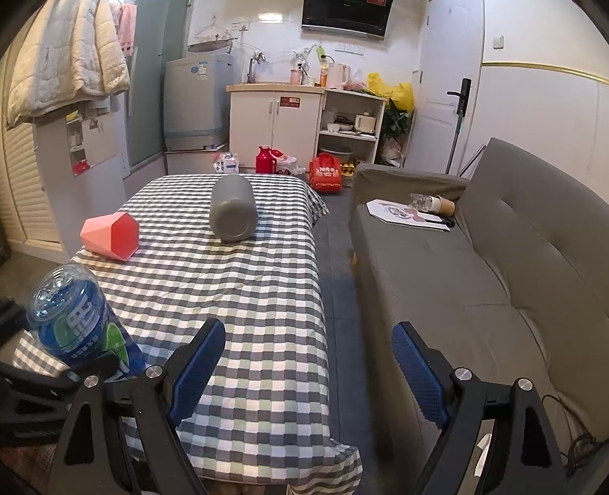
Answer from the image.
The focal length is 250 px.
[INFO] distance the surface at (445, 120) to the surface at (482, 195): 83.1cm
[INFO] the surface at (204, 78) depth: 142.1cm
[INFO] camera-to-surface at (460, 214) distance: 95.0cm
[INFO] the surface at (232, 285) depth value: 27.0cm
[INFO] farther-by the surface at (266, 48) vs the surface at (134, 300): 142.6cm
